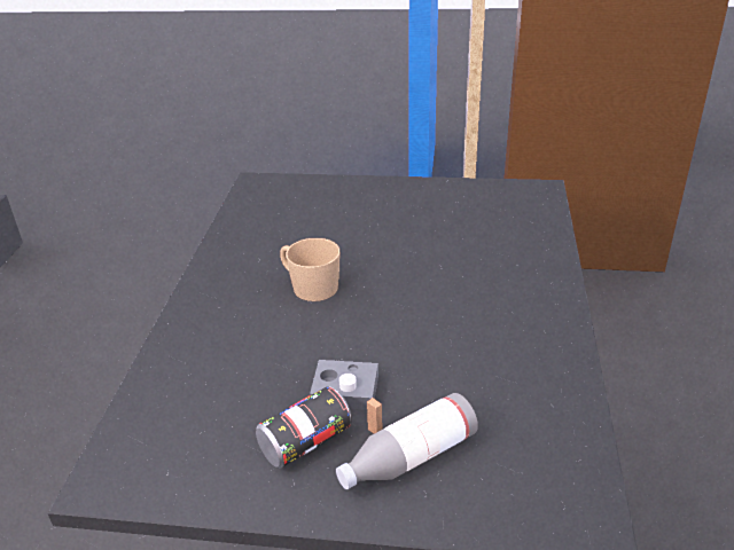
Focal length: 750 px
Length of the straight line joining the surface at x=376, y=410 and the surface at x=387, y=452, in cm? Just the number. 8
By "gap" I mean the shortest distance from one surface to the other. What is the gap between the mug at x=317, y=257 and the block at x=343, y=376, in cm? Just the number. 18
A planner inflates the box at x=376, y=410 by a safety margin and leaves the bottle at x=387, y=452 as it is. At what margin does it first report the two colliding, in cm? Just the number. 3
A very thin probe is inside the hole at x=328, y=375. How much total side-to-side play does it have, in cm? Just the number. 3
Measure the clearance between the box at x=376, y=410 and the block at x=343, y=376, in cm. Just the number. 3
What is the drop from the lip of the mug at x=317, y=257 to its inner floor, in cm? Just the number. 8
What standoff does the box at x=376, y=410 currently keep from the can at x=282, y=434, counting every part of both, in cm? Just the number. 2
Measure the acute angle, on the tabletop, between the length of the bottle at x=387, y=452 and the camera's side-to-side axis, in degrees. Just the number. 34
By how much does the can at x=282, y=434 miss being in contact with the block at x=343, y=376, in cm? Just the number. 1
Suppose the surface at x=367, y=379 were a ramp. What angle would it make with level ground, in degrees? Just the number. 0
